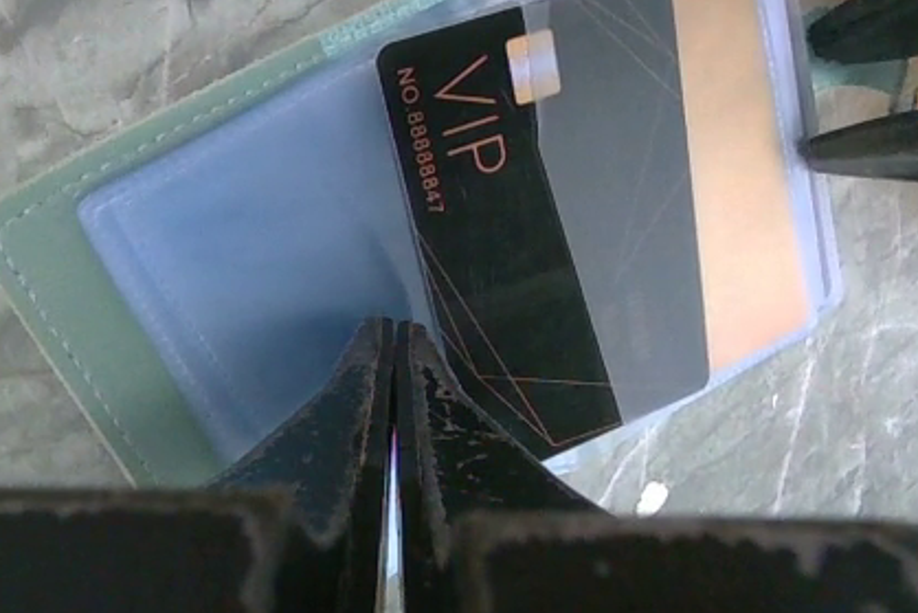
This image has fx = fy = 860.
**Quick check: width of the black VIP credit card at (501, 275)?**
2.5 cm

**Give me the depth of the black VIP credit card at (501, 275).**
15.1 cm

